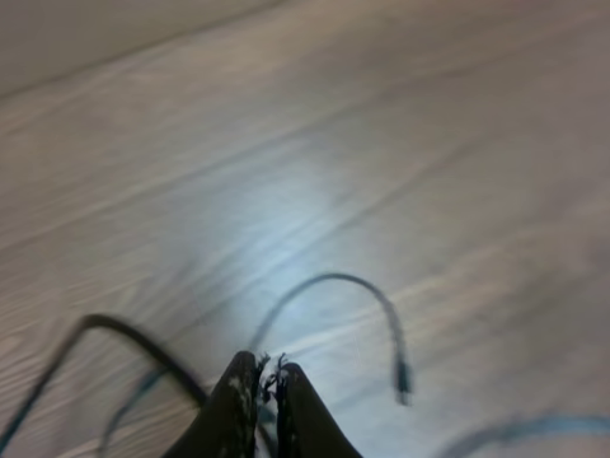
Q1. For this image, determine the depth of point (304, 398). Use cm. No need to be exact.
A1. 7 centimetres.

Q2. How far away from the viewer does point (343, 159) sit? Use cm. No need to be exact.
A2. 48 centimetres.

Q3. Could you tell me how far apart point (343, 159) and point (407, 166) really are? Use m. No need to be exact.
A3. 0.07 metres.

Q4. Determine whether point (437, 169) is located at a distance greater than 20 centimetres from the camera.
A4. Yep.

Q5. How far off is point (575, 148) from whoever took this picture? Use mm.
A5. 527 millimetres.

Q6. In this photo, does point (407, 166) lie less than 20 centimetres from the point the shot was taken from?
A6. Nope.

